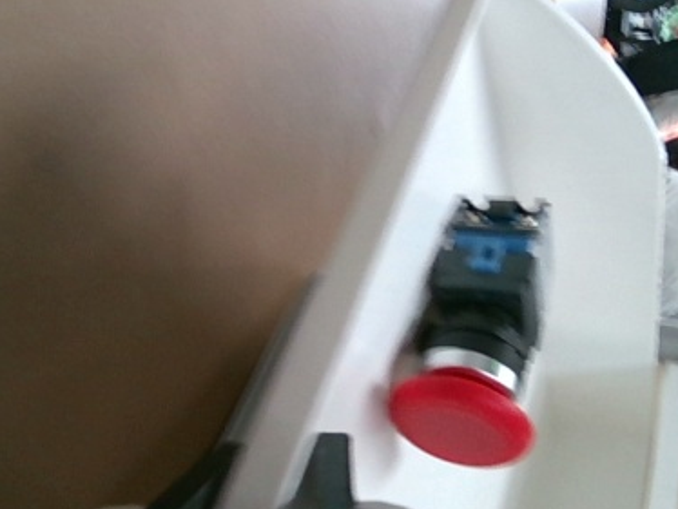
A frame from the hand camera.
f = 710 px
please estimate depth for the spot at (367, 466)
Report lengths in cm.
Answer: Seen from the camera, the spot at (367, 466) lies at a depth of 19.0 centimetres.
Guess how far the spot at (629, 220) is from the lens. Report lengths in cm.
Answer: The range from the camera to the spot at (629, 220) is 29.9 centimetres.
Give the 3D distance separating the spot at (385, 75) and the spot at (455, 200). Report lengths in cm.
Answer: As the crow flies, the spot at (385, 75) to the spot at (455, 200) is 29.4 centimetres.
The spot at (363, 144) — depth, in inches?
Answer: From the lens, the spot at (363, 144) is about 19.2 inches away.
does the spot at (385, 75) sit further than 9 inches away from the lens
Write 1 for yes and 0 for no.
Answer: 1
